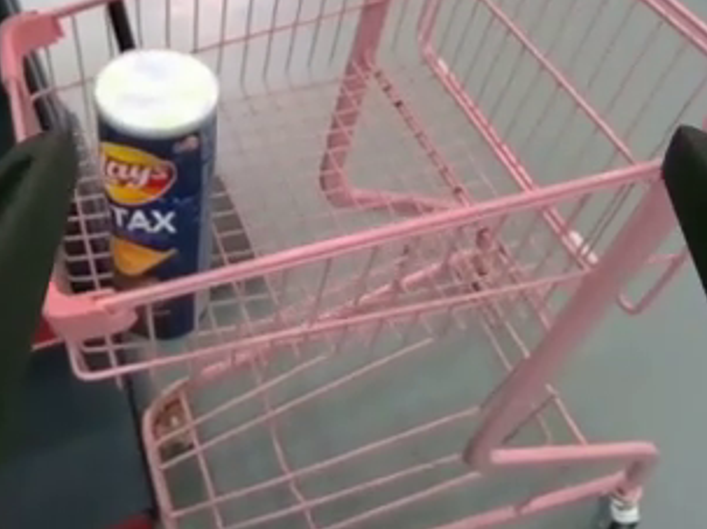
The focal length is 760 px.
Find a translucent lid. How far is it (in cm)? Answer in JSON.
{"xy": [157, 89], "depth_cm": 40.8}
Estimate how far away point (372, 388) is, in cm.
114.6
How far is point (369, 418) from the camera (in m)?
1.118
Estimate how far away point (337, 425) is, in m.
1.111
